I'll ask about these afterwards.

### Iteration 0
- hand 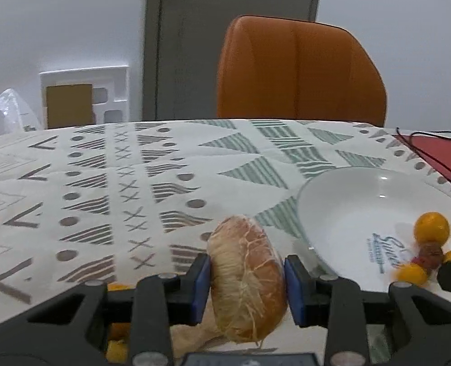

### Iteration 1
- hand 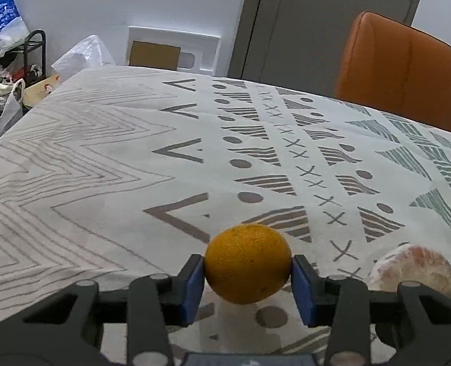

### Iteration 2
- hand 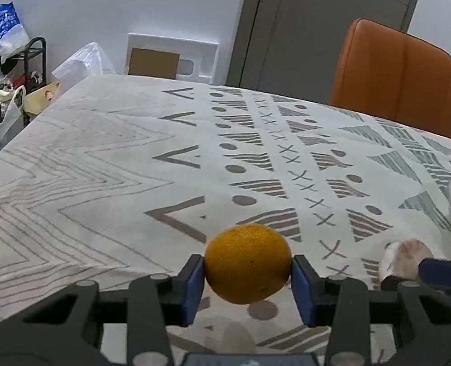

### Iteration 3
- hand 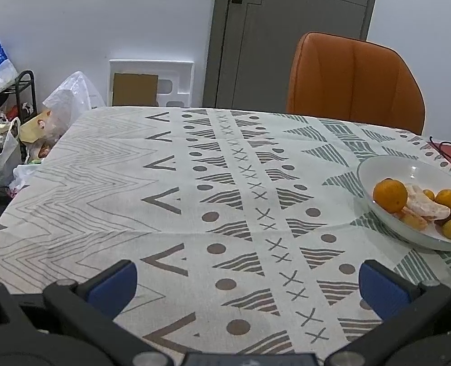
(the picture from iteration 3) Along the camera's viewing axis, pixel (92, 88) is 159.7cm out.
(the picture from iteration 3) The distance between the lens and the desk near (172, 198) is 37.5cm.
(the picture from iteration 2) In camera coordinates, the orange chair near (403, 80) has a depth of 74.1cm.
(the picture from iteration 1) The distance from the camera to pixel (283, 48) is 157.4cm.
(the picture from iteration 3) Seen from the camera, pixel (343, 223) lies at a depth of 37.3cm.
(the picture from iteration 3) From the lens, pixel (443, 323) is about 7.3cm away.
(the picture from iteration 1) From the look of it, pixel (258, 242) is 14.3cm from the camera.
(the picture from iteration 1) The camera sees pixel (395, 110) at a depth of 74.6cm.
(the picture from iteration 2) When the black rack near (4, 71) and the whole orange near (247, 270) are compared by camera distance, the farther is the black rack.
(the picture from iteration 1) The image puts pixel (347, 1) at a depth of 142.2cm.
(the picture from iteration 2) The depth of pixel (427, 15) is 131.9cm.
